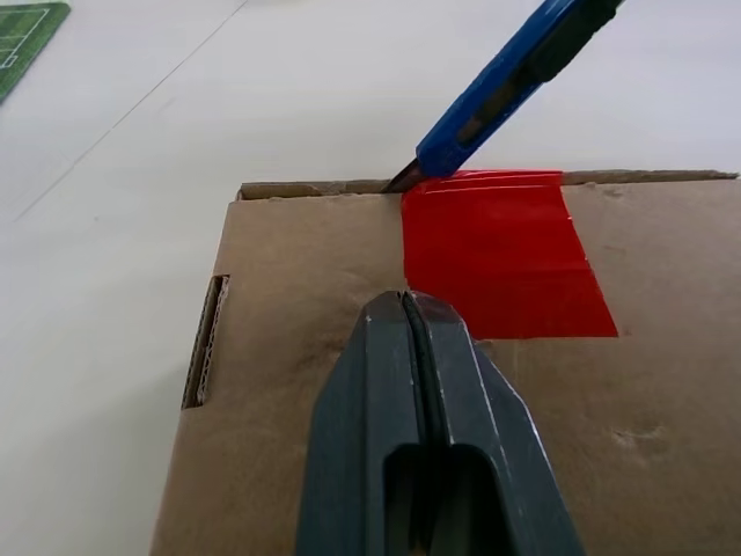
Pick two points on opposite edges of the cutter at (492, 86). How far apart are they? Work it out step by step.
Actual size ≈ 1.3 cm
Edges: (479, 74), (516, 109)
Apparent size = √((516 - 479)² + (109 - 74)²) = 51 px
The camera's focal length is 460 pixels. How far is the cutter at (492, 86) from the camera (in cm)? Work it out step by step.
Distance from the camera = focal length × actual size / apparent size = 460 × 1.3 / 51 = 11.7 cm
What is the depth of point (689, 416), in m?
0.09
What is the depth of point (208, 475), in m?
0.08
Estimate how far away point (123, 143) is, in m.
0.24
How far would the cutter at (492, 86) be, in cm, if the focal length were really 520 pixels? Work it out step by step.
Distance from the camera = focal length × actual size / apparent size = 520 × 1.3 / 51 = 13.3 cm
